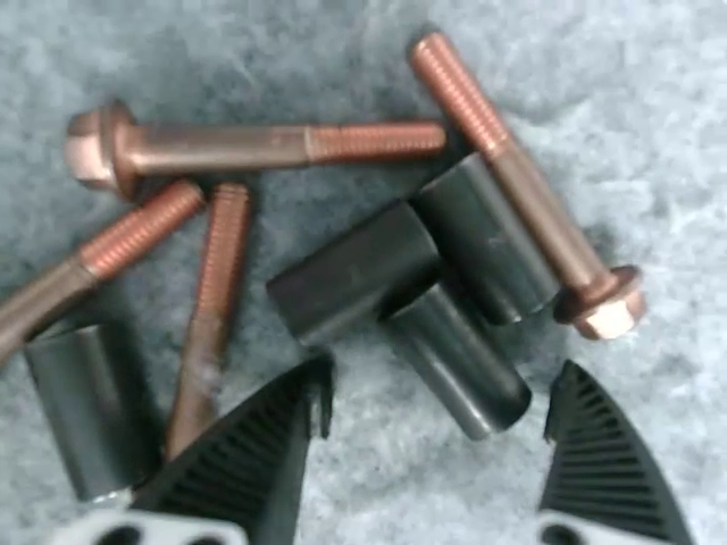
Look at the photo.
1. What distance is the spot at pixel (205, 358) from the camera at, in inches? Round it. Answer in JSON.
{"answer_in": 4}
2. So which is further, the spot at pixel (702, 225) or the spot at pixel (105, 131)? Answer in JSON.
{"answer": "spot at pixel (702, 225)"}
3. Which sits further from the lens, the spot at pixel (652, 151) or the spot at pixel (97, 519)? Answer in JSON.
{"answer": "spot at pixel (652, 151)"}
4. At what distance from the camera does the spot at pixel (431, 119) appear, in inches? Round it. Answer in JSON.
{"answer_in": 4}
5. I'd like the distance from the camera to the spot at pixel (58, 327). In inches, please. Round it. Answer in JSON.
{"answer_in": 4}
